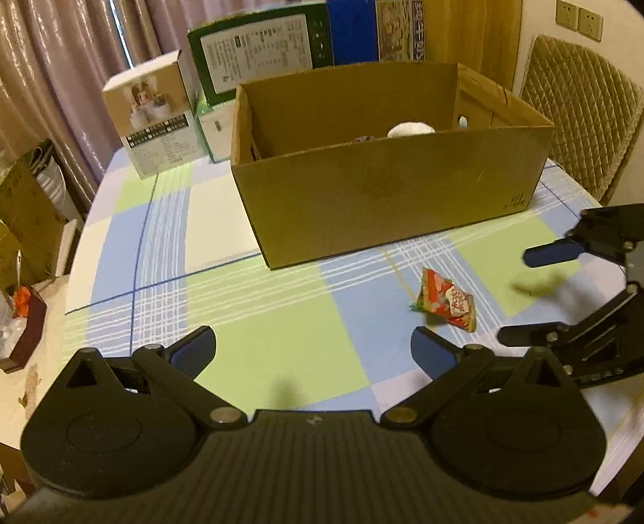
Not the pixel distance, the real one: how far is pixel [197, 52] from pixel [539, 318]? In millimeters, please. No need to be exact. Reply in plain English. The distance of pixel [197, 52] from pixel [539, 318] is about 526 mm.
i need the depth for pixel [490, 311]
In millimeters, please. No need to be exact. Reply in plain English. From where the picture was taken, pixel [490, 311] is about 249 mm away.
Which sits further from the lens, pixel [539, 318] or pixel [197, 52]? Reply in plain English. Ranking pixel [197, 52] and pixel [539, 318] by depth, the farther comes out as pixel [197, 52].
What's the 3D distance pixel [490, 311] to pixel [195, 148]? In millimeters, please. No need to be exact. Reply in plain English. The segment joining pixel [490, 311] and pixel [195, 148] has a length of 490 mm.
From the camera's point of view, which is nearer: pixel [354, 256] or pixel [195, 148]? Reply in plain English. Of pixel [354, 256] and pixel [195, 148], the camera is closer to pixel [354, 256].
What's the range from the camera to pixel [363, 310]? In millimeters, please. No need to be exact. Reply in plain English. Looking through the camera, pixel [363, 310] is about 271 mm away.
does the camera sit more than 130 mm from pixel [255, 217]
Reply YES or NO. YES
Tell me the distance between pixel [354, 256] and pixel [363, 310]. In millimeters, please. No need to be exact. Reply in plain English. In the real scene, pixel [354, 256] and pixel [363, 310] are separated by 64 mm, point to point.
